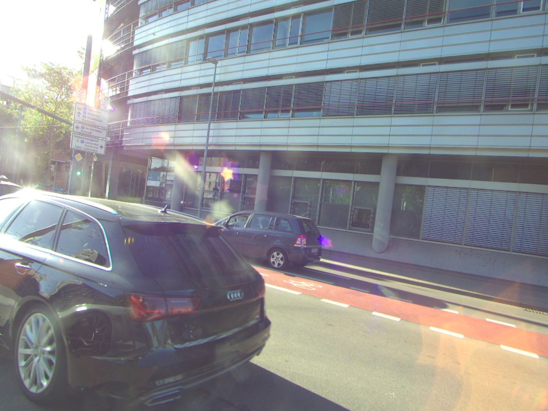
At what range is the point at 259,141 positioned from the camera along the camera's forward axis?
16556mm

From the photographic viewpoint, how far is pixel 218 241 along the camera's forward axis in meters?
2.67

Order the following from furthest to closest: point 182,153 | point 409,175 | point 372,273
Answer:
point 182,153 → point 409,175 → point 372,273

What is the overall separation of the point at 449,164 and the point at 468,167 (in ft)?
2.22

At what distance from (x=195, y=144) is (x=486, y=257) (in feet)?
47.4

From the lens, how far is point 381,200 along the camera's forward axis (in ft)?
46.4

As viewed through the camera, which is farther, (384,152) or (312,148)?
(312,148)

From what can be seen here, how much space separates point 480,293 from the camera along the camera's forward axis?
10123 millimetres

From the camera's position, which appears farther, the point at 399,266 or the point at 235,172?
the point at 235,172

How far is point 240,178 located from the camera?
18.9 meters

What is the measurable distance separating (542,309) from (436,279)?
2.88 meters

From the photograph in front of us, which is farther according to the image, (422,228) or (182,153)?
(182,153)

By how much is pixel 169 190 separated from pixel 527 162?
19.1 m

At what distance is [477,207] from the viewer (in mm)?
13256

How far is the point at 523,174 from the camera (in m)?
12.9

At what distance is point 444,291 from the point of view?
1042cm

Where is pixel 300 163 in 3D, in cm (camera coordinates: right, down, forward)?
(130, -201, 1691)

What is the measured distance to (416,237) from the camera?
1427cm

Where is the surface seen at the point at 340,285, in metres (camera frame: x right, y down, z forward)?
(1.71, 2.01, 8.78)

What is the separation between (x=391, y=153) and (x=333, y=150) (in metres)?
2.38

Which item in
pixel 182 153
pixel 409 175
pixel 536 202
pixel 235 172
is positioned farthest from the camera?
pixel 182 153

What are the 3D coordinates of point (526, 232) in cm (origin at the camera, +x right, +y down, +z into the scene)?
(909, 94, 1257)

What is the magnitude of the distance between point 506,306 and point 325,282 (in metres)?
5.05
